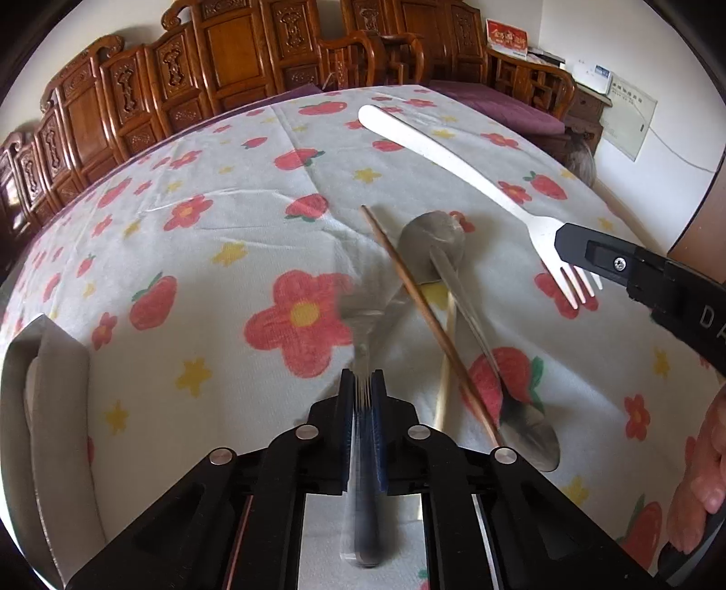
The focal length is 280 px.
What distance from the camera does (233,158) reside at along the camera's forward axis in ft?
0.914

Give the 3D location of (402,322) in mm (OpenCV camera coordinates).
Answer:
(22, 7, 151)

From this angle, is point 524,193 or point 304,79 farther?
point 304,79

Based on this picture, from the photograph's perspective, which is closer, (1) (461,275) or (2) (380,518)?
(2) (380,518)

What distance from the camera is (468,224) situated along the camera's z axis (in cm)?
19.4

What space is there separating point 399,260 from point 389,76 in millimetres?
835

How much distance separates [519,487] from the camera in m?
0.052

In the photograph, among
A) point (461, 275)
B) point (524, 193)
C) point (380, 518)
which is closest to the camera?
point (380, 518)

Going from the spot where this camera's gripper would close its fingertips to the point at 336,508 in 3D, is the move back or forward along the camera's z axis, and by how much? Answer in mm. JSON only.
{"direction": "back", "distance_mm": 29}

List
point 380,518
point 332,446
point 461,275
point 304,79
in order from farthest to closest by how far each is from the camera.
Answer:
point 304,79, point 461,275, point 380,518, point 332,446

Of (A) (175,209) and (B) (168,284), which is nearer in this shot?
(B) (168,284)

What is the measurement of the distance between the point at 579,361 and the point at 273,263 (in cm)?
20.8

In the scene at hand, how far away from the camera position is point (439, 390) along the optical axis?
0.129 meters

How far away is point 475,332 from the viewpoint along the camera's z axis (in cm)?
14.5

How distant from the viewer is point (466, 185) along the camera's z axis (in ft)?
0.731

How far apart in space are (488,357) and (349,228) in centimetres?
12.7

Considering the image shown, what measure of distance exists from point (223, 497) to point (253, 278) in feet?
0.471

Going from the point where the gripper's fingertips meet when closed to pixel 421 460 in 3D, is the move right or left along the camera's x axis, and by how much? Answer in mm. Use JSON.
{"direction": "right", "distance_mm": 17}

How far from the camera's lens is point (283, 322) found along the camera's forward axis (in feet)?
0.506

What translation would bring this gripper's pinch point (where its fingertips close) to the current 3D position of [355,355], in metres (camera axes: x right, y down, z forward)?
(-0.003, -0.011, 0.011)

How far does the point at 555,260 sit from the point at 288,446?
13.9 cm

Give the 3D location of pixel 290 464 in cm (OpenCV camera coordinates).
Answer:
(-1.9, 4.1, 6.3)

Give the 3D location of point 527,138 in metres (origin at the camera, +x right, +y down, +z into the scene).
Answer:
(0.537, -0.556, 0.665)

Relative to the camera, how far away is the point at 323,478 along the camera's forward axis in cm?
6.5

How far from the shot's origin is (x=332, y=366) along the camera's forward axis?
0.140 meters

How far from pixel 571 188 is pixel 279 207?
1.038ft

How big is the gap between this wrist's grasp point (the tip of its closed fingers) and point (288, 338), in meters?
0.048
